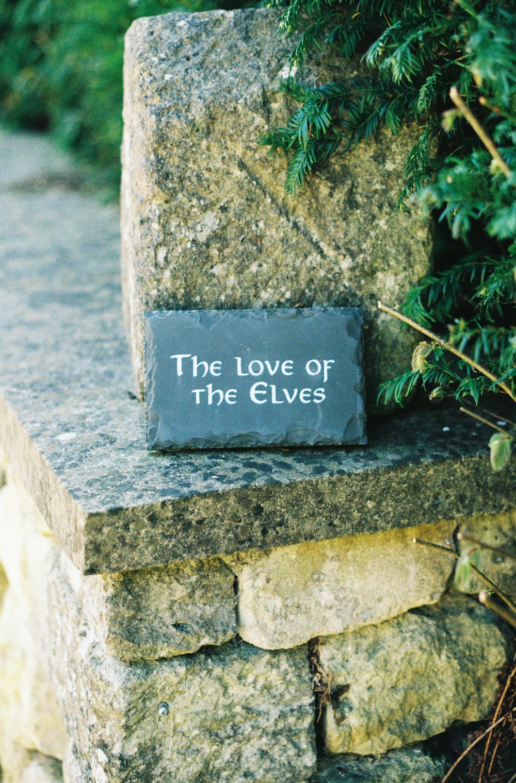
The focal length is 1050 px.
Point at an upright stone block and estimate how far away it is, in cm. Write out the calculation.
Position in the image: (241, 193)
Endpoints: (128, 34), (404, 366)
Span in pixels = √((404 - 128)² + (366 - 34)²) = 432 px
True span ≈ 42.0 cm
Distance from the camera = focal length × true span / span in pixels = 1050 × 42.0 / 432 = 102.1 cm
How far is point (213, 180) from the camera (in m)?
1.008
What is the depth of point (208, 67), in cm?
100.2
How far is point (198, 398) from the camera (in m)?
0.990
